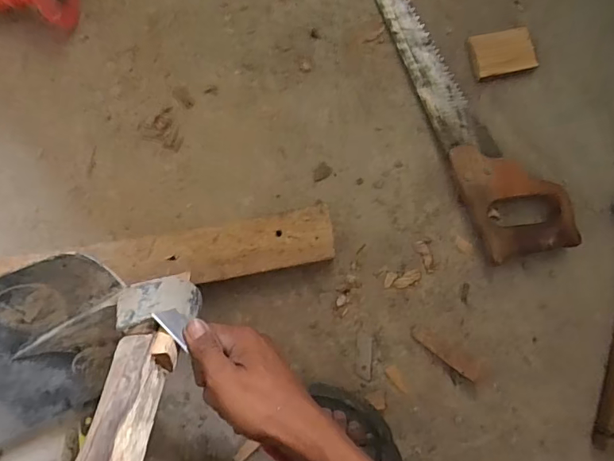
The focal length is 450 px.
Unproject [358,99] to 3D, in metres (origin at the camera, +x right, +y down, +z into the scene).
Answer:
(0.061, -0.153, 0.528)

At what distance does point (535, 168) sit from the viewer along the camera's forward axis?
539 millimetres

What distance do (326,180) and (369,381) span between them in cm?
23.4

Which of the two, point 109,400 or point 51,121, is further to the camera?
point 51,121

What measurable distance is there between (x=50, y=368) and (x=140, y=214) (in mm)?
176

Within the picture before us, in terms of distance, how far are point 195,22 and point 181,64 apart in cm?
5.2

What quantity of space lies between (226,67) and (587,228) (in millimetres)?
462

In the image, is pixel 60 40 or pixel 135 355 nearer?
pixel 135 355

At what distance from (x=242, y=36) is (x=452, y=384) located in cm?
46.7

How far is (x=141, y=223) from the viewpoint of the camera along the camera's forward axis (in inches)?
20.35

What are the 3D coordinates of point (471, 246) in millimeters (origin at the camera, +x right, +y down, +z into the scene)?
(192, 19, 519)

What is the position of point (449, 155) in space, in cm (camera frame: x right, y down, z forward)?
(16.4, -8.6, 51.3)

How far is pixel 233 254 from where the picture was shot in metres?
0.475

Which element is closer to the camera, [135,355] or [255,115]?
[135,355]

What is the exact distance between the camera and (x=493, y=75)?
1.718 ft

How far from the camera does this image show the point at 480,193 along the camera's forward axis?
0.499 metres

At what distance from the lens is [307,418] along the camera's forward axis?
33.9 cm

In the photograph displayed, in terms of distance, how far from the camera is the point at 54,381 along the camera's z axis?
45.2cm

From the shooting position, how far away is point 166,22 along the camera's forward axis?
528 mm

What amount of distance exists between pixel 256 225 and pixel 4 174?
28.4 centimetres

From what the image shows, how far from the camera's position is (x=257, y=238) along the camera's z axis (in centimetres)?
47.8
